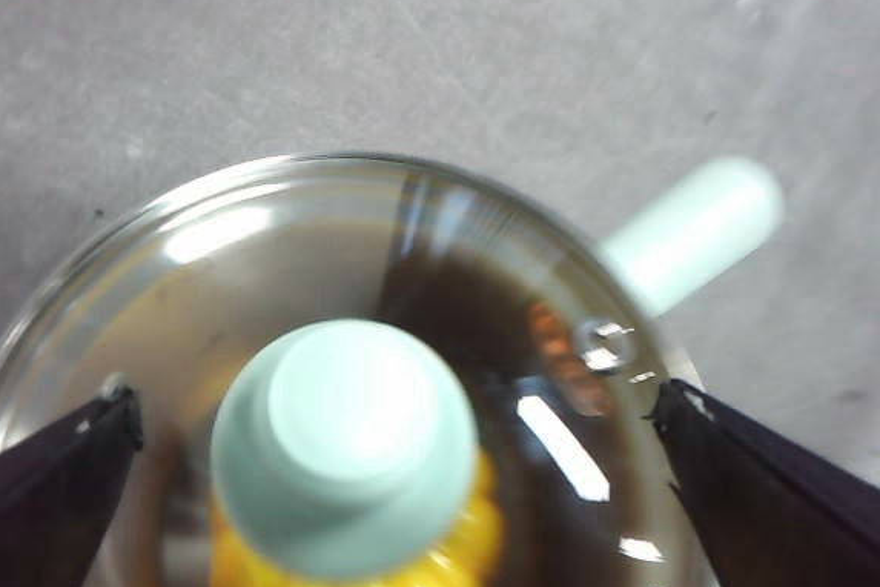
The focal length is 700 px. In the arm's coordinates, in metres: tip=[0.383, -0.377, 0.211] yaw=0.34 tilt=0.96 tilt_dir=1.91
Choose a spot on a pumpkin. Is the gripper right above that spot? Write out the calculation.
Pumpkin: at (466, 550)
Going straight down, the gripper lands at: (405, 405)
Gap right in the image ≈ 0.013 m
Gap up in the image ≈ -0.017 m
Image right, in the arm's axes = (cos(yaw), sin(yaw)) = (cos(0.34), sin(0.34)) = (0.943, 0.333)
Image up, in the arm's axes = (-sin(yaw), cos(yaw)) = (-0.333, 0.943)
Move = gap right × image right + gap up × image up = 0.013 × (0.943, 0.333) + (-0.017) × (-0.333, 0.943) = (0.018, -0.012) m
Goal = tip + move = (0.383, -0.377) + (0.018, -0.012) = (0.401, -0.389) m
Distance to move = √(0.018² + (-0.012)²) = 0.022 m
Lined up (within 0.02 m)? 0.022 ≥ 0.02, so no
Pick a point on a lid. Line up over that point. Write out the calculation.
Lid: at (283, 254)
Going straight down, the gripper lands at: (405, 405)
Gap right in the image ≈ -0.030 m
Gap up in the image ≈ 0.051 m
Image right, in the arm's axes = (cos(yaw), sin(yaw)) = (cos(0.34), sin(0.34)) = (0.943, 0.333)
Image up, in the arm's axes = (-sin(yaw), cos(yaw)) = (-0.333, 0.943)
Move = gap right × image right + gap up × image up = -0.030 × (0.943, 0.333) + 0.051 × (-0.333, 0.943) = (-0.045, 0.038) m
Goal = tip + move = (0.383, -0.377) + (-0.045, 0.038) = (0.338, -0.339) m
Distance to move = √((-0.045)² + 0.038²) = 0.059 m
Lined up to begin with (within 0.02 m)? 0.059 ≥ 0.02, so no
